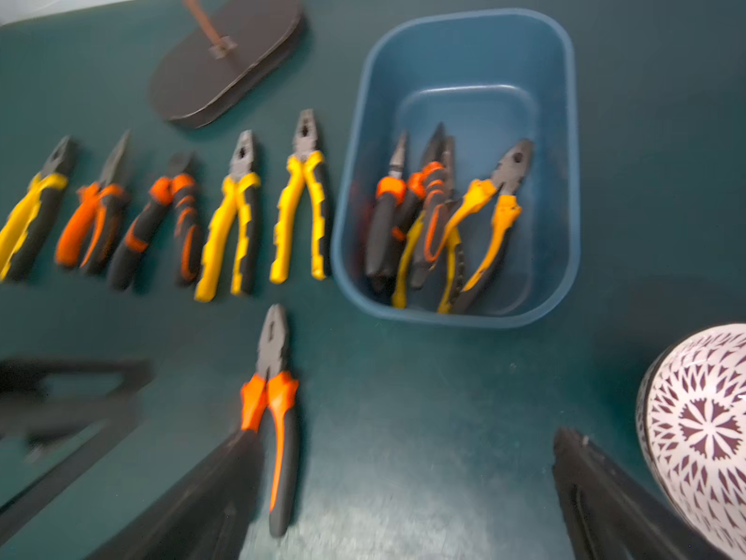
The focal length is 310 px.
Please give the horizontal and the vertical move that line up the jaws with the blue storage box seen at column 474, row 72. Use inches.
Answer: 2.9 inches right, 4.6 inches up
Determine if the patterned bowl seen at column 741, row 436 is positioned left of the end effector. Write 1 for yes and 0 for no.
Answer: 0
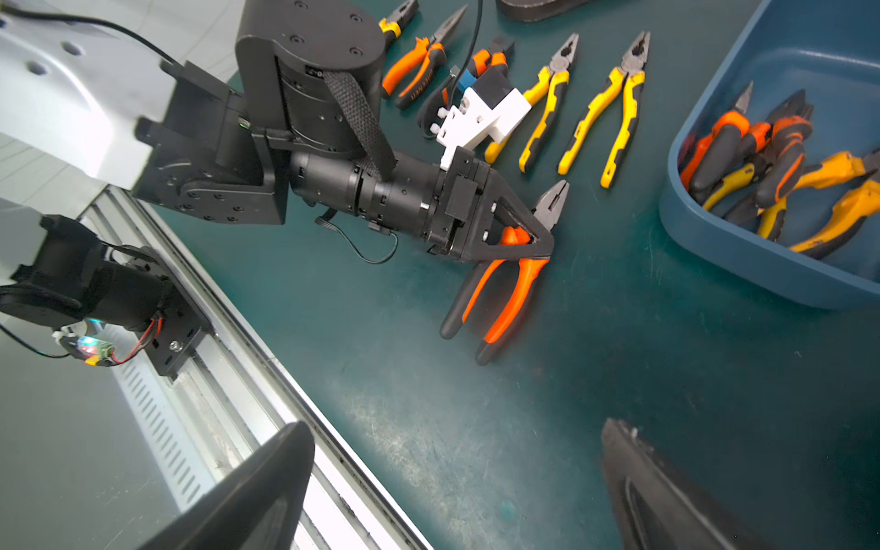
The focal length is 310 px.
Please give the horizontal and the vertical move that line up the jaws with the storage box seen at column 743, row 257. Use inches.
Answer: 7.8 inches right, 0.1 inches up
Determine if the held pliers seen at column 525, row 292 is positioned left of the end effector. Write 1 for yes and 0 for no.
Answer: 0
